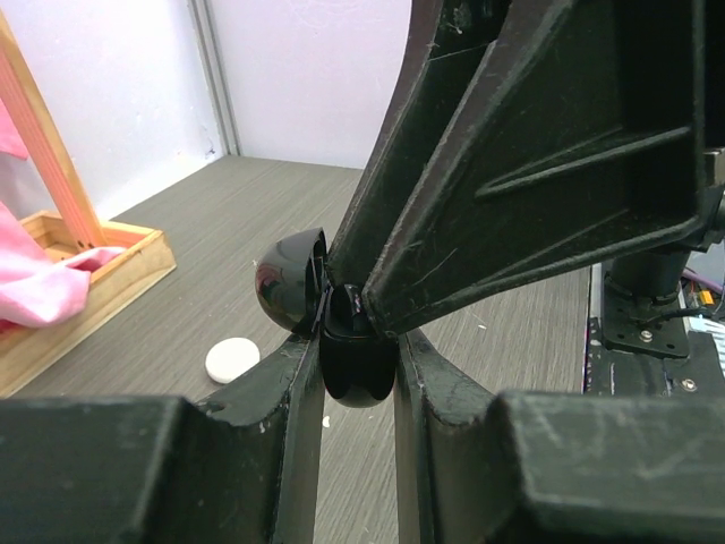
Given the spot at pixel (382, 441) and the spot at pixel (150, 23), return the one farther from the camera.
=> The spot at pixel (150, 23)
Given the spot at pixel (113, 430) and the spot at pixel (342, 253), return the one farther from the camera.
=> The spot at pixel (342, 253)
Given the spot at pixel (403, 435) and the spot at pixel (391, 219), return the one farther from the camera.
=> The spot at pixel (391, 219)
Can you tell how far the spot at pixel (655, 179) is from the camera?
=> 106 millimeters
